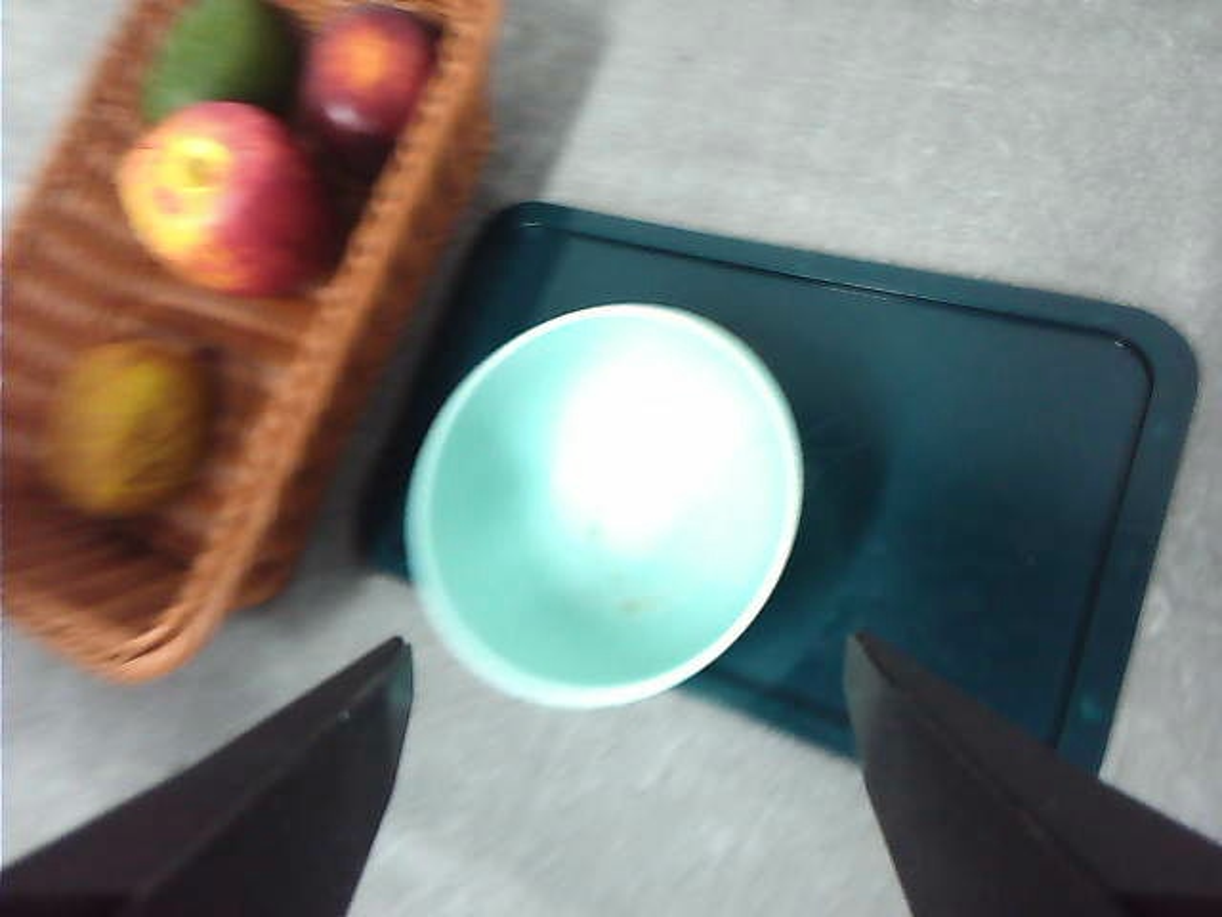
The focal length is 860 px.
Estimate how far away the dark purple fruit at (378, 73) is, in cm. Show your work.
Real size ≈ 4.7 cm
Edge pixels: (308, 62), (427, 82)
Apparent size = √((427 - 308)² + (82 - 62)²) = 121 px
Depth = focal length × real size / apparent size = 860 × 4.7 / 121 = 33.4 cm
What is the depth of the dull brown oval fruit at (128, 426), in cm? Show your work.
Real size ≈ 6.8 cm
Edge pixels: (117, 516), (139, 341)
Apparent size = √((139 - 117)² + (516 - 341)²) = 176 px
Depth = focal length × real size / apparent size = 860 × 6.8 / 176 = 33.2 cm
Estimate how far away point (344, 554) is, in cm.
34.6
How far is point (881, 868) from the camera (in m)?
0.258
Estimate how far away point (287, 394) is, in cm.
29.9
